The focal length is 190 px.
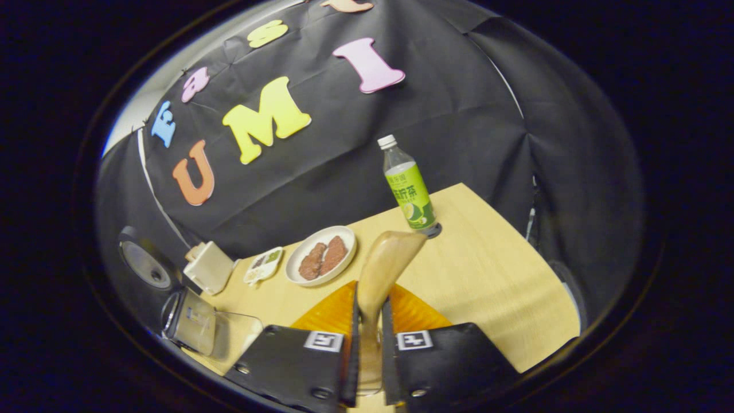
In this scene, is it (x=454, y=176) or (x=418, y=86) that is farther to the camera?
(x=454, y=176)

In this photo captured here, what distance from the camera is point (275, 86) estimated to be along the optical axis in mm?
475

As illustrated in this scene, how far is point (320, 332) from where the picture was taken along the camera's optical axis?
0.214 ft

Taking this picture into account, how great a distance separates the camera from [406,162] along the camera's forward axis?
31.7 centimetres

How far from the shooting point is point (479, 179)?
0.603 m

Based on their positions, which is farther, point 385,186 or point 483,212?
point 385,186

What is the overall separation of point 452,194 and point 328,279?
0.392m

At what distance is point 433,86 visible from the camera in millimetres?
452

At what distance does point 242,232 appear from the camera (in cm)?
73.0

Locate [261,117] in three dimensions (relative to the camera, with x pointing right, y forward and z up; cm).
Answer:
(-41.6, 53.8, 41.7)

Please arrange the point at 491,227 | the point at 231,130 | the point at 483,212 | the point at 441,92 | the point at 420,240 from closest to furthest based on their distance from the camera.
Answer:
the point at 420,240
the point at 491,227
the point at 483,212
the point at 441,92
the point at 231,130

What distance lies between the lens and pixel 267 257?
55.2cm

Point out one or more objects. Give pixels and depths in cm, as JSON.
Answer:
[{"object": "bottle", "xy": [408, 189], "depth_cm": 32.6}]

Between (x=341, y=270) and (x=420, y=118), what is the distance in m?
0.567

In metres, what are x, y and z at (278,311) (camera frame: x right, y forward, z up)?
(-0.197, 0.314, -0.251)

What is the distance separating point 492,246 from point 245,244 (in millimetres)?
976

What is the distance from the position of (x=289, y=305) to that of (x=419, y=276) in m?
0.283

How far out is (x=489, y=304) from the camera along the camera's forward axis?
17.3 cm
